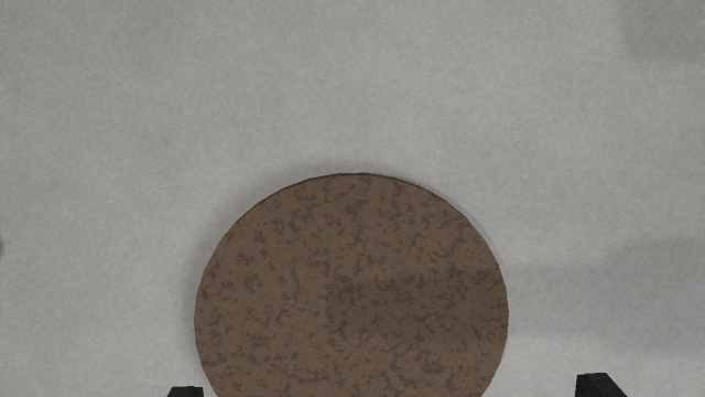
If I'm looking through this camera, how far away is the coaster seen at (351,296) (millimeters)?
around 177 mm
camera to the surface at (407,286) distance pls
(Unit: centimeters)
around 17.7 cm
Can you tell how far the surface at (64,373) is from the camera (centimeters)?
around 18.5 cm
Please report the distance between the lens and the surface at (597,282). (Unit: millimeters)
around 184 mm
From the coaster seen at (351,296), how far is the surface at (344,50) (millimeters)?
around 77 mm
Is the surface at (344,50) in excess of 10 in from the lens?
no
